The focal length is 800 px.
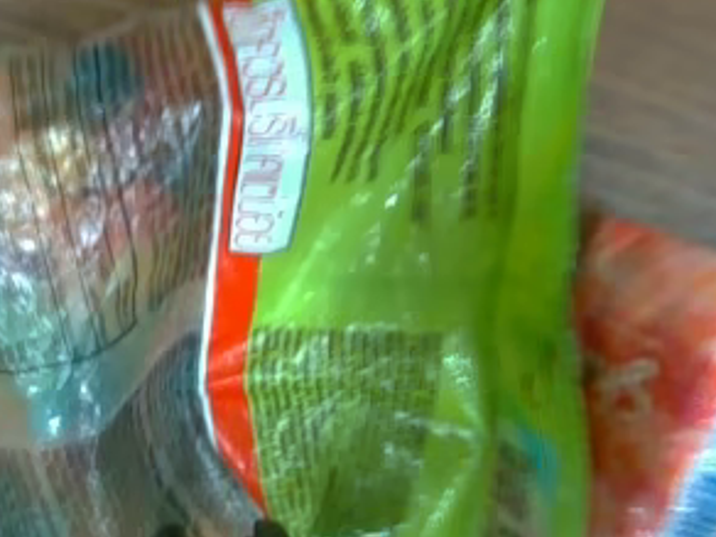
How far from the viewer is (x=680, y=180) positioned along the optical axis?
0.21m

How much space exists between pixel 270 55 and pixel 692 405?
0.10 metres

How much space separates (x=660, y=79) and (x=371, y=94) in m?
0.10

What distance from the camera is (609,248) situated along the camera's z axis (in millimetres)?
189

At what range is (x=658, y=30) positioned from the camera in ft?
0.64

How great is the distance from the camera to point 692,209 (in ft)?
0.69

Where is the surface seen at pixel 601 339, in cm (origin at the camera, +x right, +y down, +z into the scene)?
(5.0, 1.5, 17.7)

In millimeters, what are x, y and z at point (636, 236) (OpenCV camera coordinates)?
(60, -7, 187)

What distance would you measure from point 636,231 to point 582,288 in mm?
17

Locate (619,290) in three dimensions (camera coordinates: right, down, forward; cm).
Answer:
(5.4, 0.5, 17.9)

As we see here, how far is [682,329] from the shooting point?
0.16m

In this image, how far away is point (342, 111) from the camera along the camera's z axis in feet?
0.40

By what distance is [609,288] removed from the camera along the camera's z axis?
7.15 inches

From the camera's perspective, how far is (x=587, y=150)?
0.20 m

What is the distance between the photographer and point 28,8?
0.487 ft
